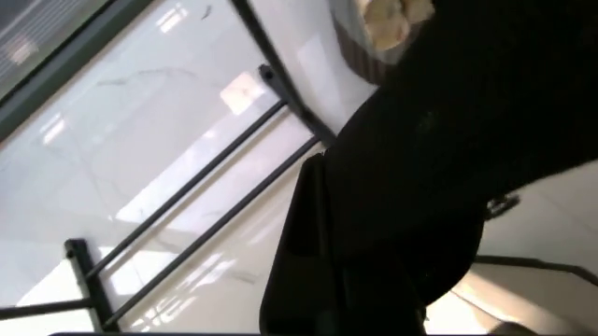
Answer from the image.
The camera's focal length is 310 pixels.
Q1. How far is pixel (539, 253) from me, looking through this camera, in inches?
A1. In this image, the depth of pixel (539, 253) is roughly 22.4 inches.

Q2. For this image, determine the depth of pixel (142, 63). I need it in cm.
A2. The camera sees pixel (142, 63) at a depth of 106.3 centimetres.

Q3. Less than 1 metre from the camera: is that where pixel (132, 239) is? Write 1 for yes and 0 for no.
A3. 1

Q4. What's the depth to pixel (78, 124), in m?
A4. The camera sees pixel (78, 124) at a depth of 1.065 metres.

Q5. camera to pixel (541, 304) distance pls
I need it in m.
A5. The range from the camera to pixel (541, 304) is 0.339 metres.

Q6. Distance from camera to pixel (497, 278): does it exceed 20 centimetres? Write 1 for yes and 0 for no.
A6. 1

